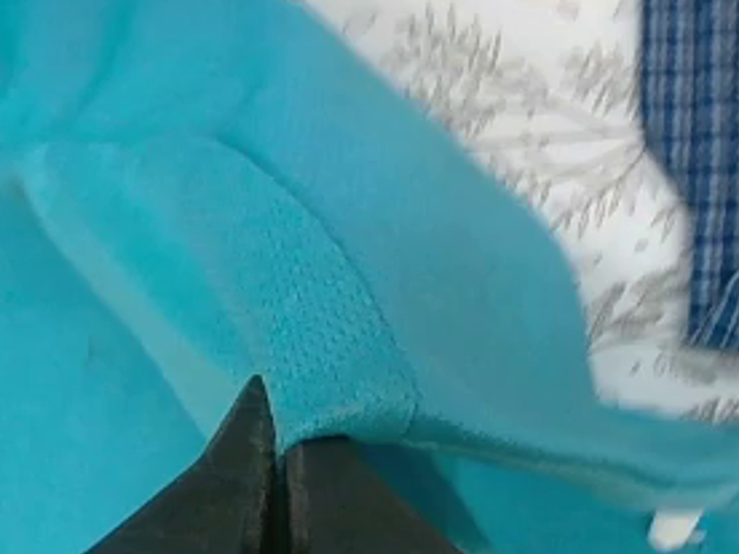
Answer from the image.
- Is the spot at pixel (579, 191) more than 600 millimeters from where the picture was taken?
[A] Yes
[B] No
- [B] No
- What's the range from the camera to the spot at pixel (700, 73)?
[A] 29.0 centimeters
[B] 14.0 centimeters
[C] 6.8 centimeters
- [A] 29.0 centimeters
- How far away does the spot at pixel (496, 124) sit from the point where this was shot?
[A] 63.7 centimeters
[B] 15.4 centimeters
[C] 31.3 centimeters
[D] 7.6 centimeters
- [C] 31.3 centimeters
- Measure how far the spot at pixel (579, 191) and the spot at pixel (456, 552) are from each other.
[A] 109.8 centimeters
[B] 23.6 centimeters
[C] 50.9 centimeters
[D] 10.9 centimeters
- [B] 23.6 centimeters
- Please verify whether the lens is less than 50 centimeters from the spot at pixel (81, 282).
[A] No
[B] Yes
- [B] Yes
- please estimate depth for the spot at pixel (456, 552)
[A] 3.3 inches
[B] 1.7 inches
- [A] 3.3 inches
